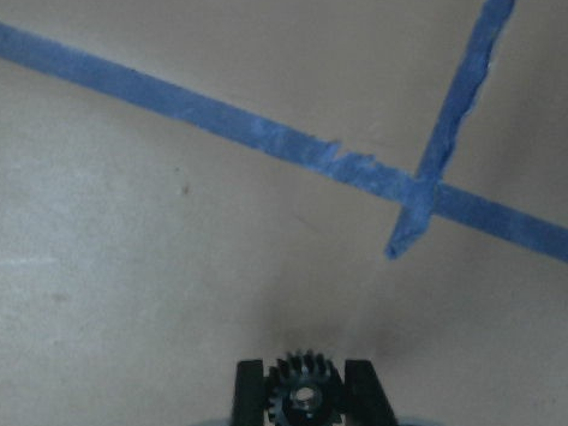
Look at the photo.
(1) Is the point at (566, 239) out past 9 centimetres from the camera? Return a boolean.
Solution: True
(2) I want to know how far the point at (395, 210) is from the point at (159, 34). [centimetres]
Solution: 9.1 centimetres.
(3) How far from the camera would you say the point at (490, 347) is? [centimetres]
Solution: 18.5 centimetres.
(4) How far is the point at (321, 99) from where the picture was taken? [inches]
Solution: 6.8 inches.
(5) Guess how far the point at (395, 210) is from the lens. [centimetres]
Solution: 17.7 centimetres.
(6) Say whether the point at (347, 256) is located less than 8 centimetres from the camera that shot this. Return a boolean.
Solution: False
